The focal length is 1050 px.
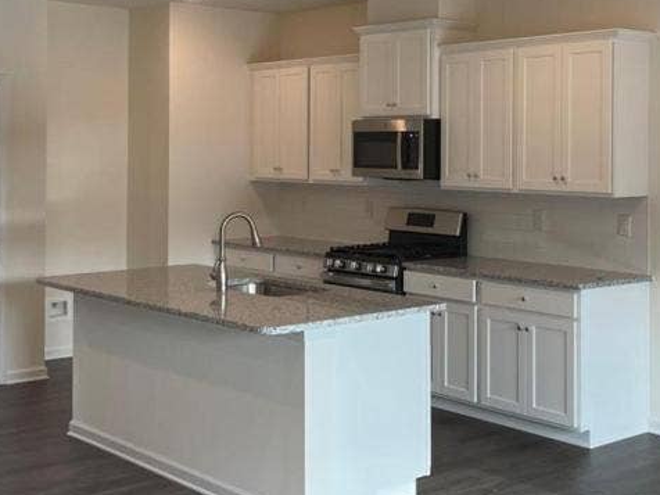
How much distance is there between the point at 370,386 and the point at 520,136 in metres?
2.02

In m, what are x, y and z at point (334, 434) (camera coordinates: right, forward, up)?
(0.03, 4.30, -0.75)

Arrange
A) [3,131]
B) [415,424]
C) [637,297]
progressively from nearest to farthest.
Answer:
[415,424] → [637,297] → [3,131]

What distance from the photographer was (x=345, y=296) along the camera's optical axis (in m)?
4.81

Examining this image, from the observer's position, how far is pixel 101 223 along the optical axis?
8.10 metres

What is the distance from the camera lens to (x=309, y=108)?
747 centimetres

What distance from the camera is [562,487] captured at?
188 inches

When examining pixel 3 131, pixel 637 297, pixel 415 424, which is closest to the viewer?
pixel 415 424

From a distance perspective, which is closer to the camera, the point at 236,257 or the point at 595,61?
the point at 595,61

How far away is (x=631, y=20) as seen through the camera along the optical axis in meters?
5.55

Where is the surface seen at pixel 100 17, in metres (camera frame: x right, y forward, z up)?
(-1.71, 7.92, 1.73)

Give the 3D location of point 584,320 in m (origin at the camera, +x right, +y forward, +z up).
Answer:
(1.28, 5.21, -0.37)

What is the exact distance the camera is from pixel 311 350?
4181mm

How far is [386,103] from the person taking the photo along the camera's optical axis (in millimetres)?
6599

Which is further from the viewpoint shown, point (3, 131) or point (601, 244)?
point (3, 131)

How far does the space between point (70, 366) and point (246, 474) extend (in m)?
3.55

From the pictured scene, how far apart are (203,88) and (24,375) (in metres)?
2.35

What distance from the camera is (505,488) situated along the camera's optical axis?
477cm

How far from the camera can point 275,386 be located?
4346 mm

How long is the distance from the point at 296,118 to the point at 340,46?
61 cm

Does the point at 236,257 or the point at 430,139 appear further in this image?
the point at 236,257

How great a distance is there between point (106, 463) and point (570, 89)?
118 inches

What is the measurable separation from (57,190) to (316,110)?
2.01 metres
